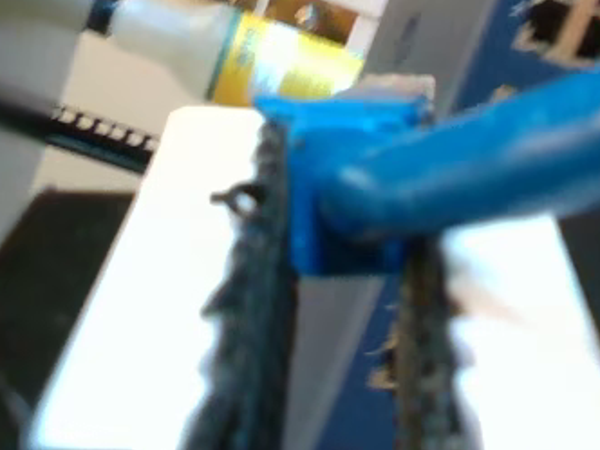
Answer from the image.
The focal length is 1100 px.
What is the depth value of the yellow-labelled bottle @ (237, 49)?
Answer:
831 millimeters
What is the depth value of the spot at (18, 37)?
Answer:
522 millimeters
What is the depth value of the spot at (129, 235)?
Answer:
87 millimeters
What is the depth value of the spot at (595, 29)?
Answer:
291 millimeters
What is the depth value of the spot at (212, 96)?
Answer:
844 millimeters
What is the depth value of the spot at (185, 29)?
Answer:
842 millimeters
